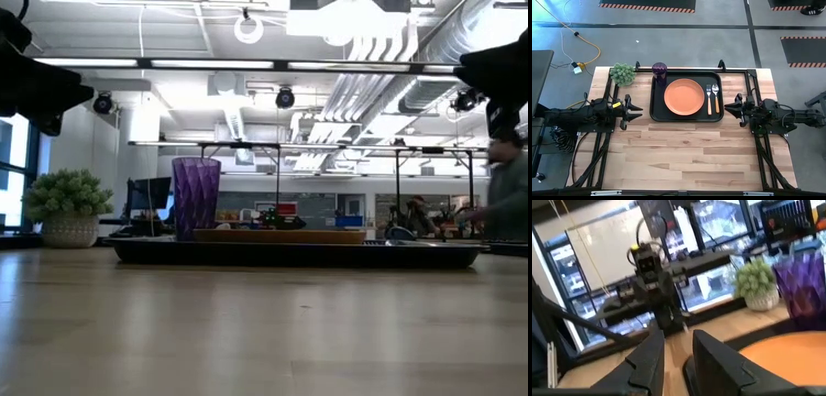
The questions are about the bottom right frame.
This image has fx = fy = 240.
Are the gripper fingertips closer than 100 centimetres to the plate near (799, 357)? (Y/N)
Y.
